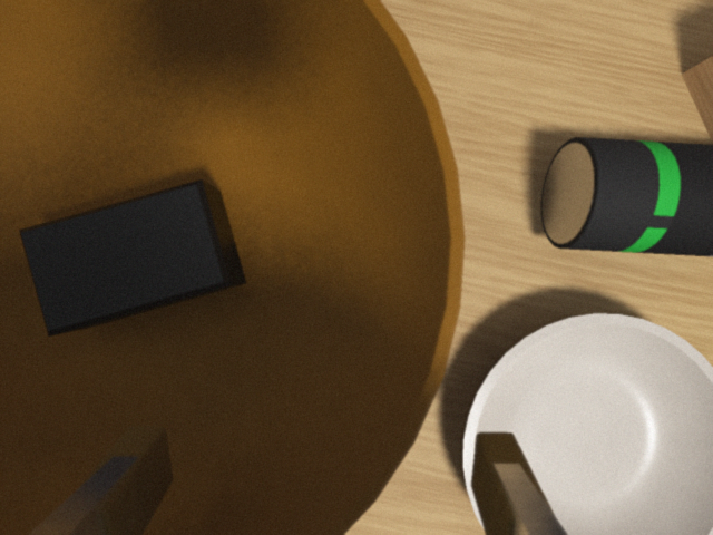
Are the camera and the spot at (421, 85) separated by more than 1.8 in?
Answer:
yep
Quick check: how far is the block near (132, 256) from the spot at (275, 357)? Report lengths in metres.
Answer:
approximately 0.051 m
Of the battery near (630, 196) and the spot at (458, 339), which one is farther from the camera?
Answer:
the spot at (458, 339)
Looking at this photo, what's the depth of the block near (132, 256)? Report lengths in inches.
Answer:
approximately 4.6 in
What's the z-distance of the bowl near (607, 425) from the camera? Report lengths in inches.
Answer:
approximately 5.4 in
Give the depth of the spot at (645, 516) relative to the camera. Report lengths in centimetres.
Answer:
approximately 13.4 cm
